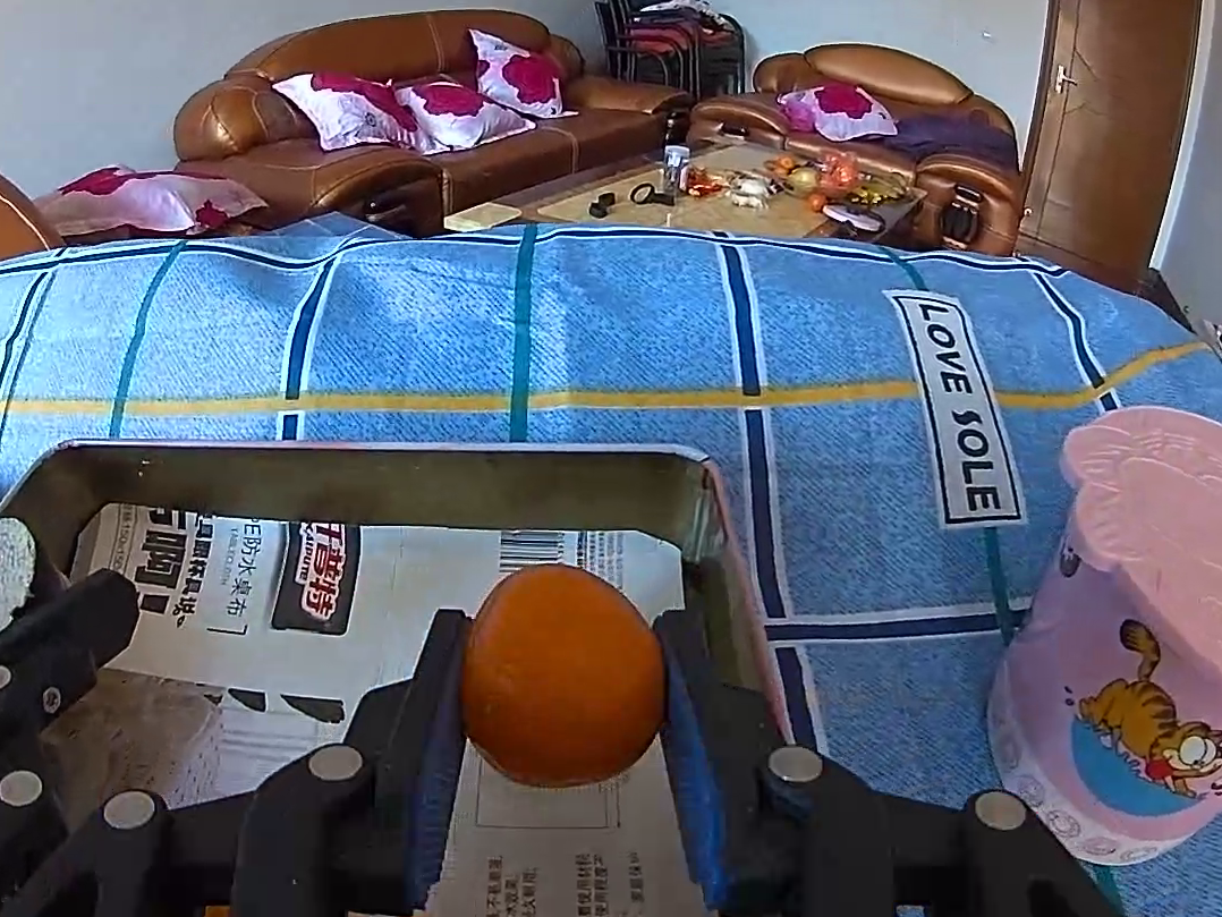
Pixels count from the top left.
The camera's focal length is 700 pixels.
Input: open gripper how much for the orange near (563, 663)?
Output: approximately 0.030 m
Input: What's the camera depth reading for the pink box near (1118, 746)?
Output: approximately 0.102 m
